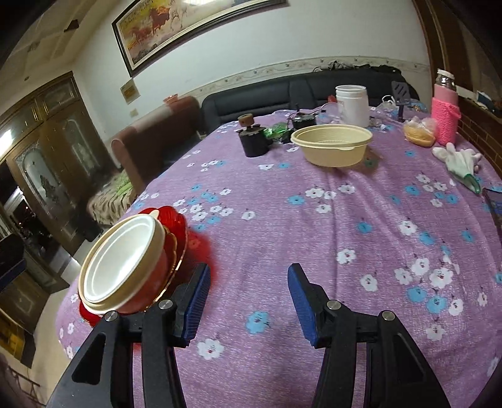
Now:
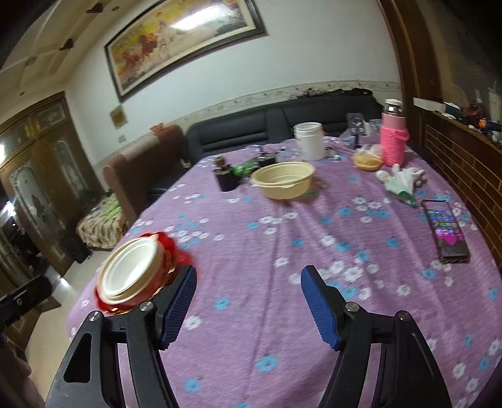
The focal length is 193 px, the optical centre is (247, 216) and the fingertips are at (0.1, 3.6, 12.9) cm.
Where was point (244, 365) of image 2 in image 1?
out of view
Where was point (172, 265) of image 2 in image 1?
[178, 256]
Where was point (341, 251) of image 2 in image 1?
[427, 245]
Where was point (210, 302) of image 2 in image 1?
[238, 318]
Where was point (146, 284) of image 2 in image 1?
[142, 282]
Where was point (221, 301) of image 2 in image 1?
[256, 318]
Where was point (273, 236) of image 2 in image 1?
[328, 216]
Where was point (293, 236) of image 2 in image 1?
[356, 217]
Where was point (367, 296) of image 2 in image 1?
[460, 310]
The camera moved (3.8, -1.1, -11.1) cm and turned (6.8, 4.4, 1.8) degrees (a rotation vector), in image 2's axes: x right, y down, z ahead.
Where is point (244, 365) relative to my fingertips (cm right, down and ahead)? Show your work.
In image 1: out of view, so can't triangulate
Depth by eye ≈ 17.6 cm
Right of the camera ≈ -0.4 cm
Down from the camera ≈ 17.4 cm
Offset = (right, down, depth) - fingertips = (-0.4, 17.4, 17.6) - (0.1, 3.6, 12.9) = (-0.5, 13.8, 4.7) cm
Between the fingers? no
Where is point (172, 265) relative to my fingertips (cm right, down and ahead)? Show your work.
In image 1: (178, 256)
Lens distortion: too large to triangulate
Depth by eye ≈ 28.1 cm
Right of the camera ≈ -11.9 cm
Down from the camera ≈ 7.7 cm
Offset = (right, down, depth) - fingertips = (-11.9, 7.7, 28.1) - (0.1, 3.6, 12.9) = (-12.0, 4.1, 15.2) cm
Between the fingers? no
